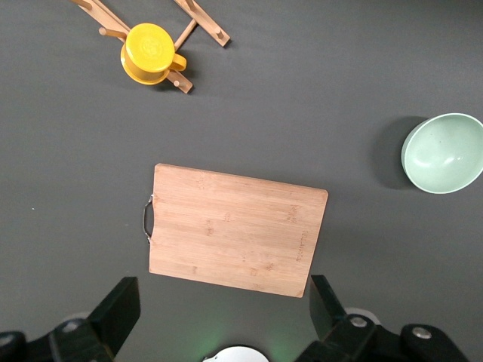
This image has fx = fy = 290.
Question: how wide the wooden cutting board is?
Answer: 0.323 metres

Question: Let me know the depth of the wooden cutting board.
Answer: 0.579 metres

